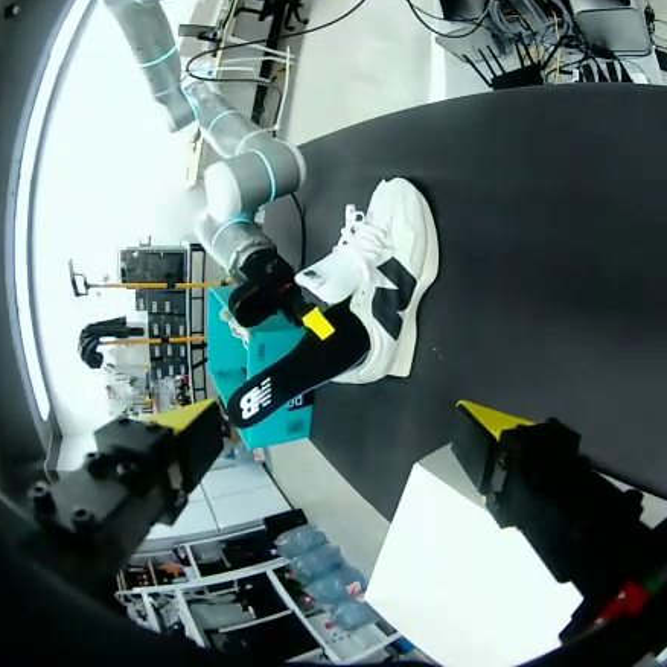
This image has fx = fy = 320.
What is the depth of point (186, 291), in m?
2.756
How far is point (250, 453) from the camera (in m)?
3.091
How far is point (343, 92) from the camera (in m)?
1.902
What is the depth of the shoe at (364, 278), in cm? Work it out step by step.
Real size ≈ 15.0 cm
Endpoints: (314, 265), (422, 294)
Size in pixels = √((422 − 314)² + (294 − 265)²) = 112 px
Distance = focal length × real size ÷ size in pixels = 320 × 15.0 ÷ 112 = 42.9 cm
